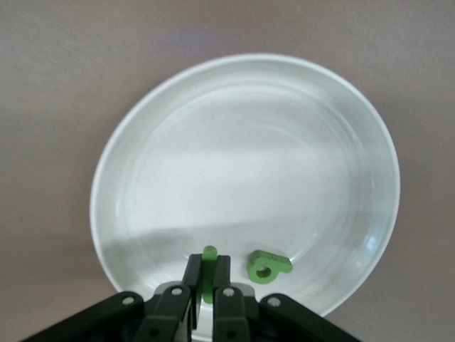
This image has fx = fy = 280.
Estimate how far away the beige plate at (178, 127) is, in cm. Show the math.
Actual span ≈ 19.1 cm
Edge pixels: (96, 166), (399, 194)
Span in the image = sqrt((399 - 96)^2 + (194 - 166)^2) = 304 px
Depth = focal length * actual span / span in the image = 280 * 19.1 / 304 = 17.6 cm
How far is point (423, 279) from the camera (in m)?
0.24
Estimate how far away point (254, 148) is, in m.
0.18
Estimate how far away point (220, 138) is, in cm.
17.8
